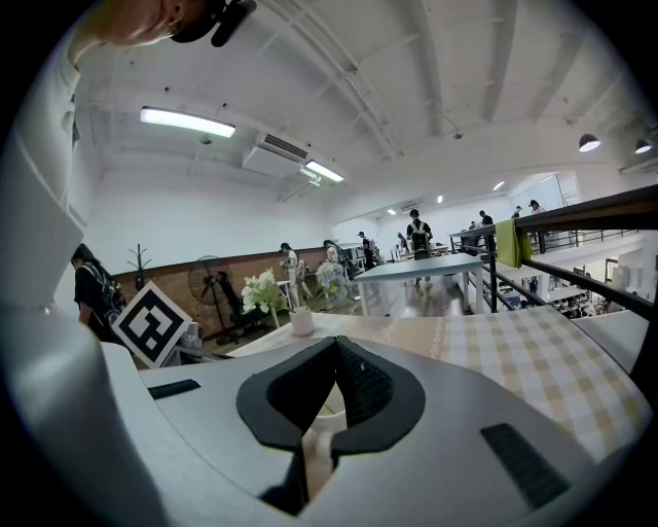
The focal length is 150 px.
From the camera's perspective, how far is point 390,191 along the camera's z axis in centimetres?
371.1

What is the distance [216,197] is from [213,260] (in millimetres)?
1264

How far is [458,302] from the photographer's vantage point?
81.12 inches

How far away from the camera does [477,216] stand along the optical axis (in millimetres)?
3031

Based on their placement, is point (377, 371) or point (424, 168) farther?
point (424, 168)

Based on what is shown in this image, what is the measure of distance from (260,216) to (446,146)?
470.4 centimetres

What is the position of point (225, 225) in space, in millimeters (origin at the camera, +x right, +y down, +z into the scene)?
(-2148, -753, 2634)

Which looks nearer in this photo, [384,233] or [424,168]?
[424,168]

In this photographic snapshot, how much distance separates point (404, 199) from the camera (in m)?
3.570

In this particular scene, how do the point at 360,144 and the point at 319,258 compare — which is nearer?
the point at 360,144

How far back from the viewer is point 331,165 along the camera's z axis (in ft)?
10.887

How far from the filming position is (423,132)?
244.2cm

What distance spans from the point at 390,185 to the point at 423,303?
117.88 inches

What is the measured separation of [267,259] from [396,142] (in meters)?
3.921

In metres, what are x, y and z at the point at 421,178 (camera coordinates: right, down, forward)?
(2.094, -2.098, 3.241)

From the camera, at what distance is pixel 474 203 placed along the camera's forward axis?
3061 mm

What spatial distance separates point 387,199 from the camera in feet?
12.453

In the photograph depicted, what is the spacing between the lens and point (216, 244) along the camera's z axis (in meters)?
2.482

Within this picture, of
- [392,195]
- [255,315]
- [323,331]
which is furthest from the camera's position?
[392,195]

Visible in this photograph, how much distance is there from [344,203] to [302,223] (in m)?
1.401

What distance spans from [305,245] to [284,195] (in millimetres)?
1453

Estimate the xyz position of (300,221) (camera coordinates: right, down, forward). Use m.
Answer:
(-0.947, -1.166, 4.118)

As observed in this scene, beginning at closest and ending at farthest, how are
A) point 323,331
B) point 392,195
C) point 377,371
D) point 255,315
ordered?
point 377,371, point 323,331, point 255,315, point 392,195
